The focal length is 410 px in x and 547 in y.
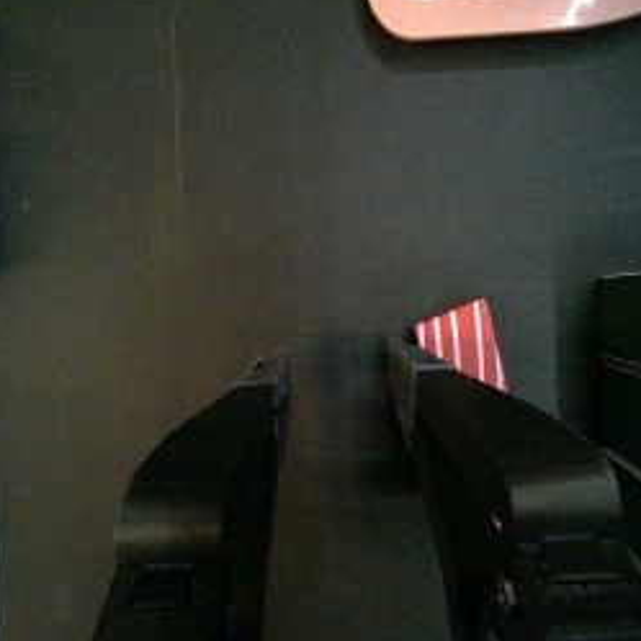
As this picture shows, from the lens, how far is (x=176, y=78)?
0.523 ft

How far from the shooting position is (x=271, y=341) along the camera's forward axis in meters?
0.15

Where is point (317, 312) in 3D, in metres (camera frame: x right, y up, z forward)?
(-0.001, 0.002, 0.150)

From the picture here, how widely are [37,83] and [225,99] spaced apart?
84 millimetres

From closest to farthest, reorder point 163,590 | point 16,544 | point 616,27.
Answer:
1. point 163,590
2. point 616,27
3. point 16,544

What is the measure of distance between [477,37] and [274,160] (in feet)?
0.26

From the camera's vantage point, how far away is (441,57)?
5.68 inches

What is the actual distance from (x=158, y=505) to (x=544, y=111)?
14.9cm

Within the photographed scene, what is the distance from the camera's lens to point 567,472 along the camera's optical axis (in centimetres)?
7.2

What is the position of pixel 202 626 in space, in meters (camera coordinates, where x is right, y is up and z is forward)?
(-0.019, -0.037, 0.065)

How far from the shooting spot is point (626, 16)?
128 millimetres

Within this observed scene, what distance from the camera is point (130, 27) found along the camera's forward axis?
16.3 centimetres

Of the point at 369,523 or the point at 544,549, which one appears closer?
the point at 544,549

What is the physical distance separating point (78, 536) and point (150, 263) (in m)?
0.09

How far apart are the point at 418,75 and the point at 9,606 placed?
0.23 m

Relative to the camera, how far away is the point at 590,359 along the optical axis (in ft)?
0.44

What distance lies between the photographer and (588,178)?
0.14m

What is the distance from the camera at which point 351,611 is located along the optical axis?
0.15 metres

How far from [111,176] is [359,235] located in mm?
102

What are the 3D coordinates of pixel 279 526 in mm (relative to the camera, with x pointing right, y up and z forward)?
(-15, -57, 150)

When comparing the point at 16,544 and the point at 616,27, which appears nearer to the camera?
the point at 616,27

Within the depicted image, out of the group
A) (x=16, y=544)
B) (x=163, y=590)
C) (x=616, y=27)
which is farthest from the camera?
(x=16, y=544)
